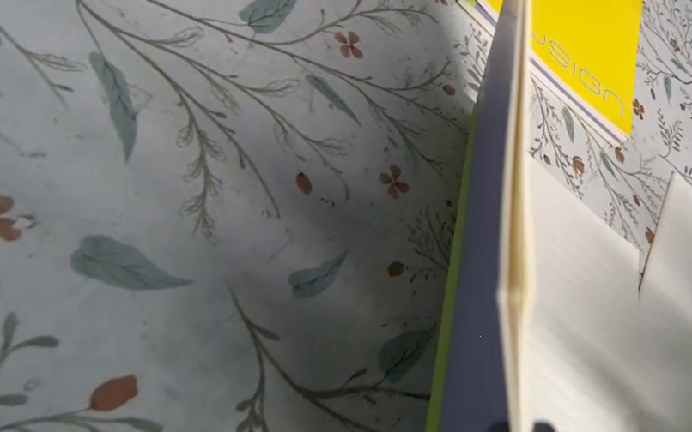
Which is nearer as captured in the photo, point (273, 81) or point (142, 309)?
point (142, 309)

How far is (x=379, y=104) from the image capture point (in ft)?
0.88

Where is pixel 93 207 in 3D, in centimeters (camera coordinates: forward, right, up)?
(20.1, -7.0, 0.4)

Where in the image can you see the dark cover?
(480, 237)

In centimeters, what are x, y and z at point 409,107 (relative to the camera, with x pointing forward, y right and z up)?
(27.6, 3.1, 4.8)

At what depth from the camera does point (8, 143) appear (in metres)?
0.20

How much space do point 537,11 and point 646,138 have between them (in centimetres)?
13.8

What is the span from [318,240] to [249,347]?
43 millimetres

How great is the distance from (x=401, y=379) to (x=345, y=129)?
9.7 centimetres

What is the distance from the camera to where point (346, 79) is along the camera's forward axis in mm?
261

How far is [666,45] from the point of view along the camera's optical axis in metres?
0.46

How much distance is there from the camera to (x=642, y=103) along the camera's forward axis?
407 millimetres

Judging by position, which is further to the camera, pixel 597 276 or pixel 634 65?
pixel 634 65

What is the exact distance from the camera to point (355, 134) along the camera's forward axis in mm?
255

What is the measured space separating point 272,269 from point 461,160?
10.8cm

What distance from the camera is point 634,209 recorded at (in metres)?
0.36

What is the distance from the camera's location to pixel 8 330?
185 mm

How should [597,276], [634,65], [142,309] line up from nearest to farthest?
[142,309] < [597,276] < [634,65]
